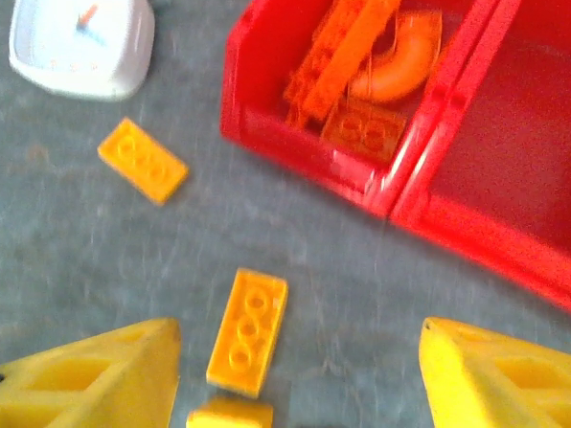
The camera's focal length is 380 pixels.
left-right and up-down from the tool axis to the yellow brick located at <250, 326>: Left: 1.2 inches, down: 3.7 inches.
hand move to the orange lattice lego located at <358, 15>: Right: 1.4 inches, up: 2.8 inches, forward: 7.5 inches.
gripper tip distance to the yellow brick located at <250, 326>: 5.4 inches.
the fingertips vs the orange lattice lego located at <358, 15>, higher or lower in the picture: Lower.
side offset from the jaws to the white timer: Left: 6.4 inches.
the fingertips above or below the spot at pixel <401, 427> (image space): Above.
